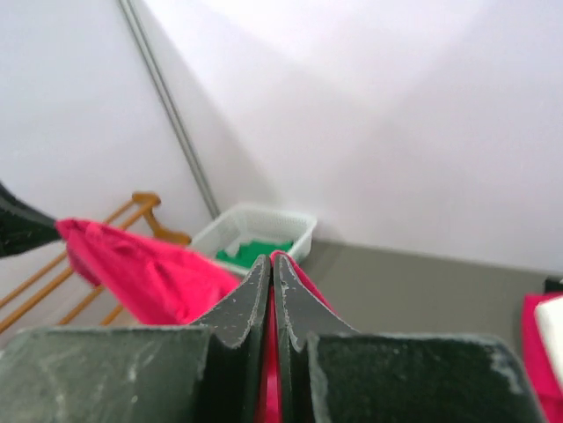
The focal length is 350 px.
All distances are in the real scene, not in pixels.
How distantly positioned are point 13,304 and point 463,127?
3.454 ft

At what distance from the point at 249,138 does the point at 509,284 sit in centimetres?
74.5

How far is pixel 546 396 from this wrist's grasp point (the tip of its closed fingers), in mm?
619

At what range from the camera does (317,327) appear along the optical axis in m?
0.075

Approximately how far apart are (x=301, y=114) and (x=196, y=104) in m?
0.350

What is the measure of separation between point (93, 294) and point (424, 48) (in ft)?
3.154

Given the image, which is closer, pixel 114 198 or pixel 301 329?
pixel 301 329

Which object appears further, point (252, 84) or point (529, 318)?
point (252, 84)

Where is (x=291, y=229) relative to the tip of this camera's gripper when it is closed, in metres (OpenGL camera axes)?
(0.035, -0.026, -0.913)

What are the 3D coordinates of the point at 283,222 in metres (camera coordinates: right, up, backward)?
(0.007, -0.025, -1.072)

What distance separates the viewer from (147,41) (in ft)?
3.196

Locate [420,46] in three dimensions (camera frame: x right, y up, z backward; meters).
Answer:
(0.261, 0.316, -0.642)

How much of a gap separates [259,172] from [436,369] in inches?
40.49

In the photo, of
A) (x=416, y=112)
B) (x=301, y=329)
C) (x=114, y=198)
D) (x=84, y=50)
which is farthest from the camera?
(x=114, y=198)

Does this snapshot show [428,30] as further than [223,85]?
No

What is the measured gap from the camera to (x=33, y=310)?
0.809m

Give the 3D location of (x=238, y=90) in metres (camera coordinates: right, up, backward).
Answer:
(-0.113, 0.329, -0.914)

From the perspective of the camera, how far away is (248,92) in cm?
90.3

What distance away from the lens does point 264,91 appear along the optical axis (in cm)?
87.4

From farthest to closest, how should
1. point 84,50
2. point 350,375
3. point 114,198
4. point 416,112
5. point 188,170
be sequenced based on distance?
1. point 188,170
2. point 114,198
3. point 84,50
4. point 416,112
5. point 350,375

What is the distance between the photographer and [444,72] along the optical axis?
0.646 meters

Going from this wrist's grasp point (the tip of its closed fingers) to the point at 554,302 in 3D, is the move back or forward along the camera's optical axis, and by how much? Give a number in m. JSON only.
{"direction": "forward", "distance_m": 0.404}

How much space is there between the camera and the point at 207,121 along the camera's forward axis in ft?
3.408

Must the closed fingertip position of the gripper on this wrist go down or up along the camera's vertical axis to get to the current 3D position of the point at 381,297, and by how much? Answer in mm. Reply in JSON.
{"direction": "down", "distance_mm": 179}

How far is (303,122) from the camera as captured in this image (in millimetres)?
869

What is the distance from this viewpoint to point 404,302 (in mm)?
796

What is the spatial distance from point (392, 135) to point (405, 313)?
15.75 inches
